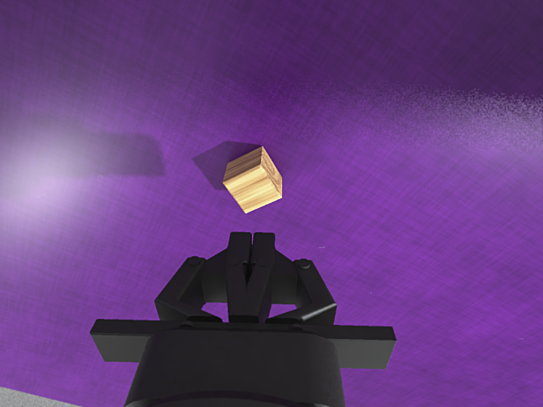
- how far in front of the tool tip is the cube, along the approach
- 4.6 centimetres.
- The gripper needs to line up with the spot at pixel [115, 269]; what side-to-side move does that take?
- Left: 11.6 centimetres.
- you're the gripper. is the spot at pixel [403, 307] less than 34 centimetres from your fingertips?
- Yes.
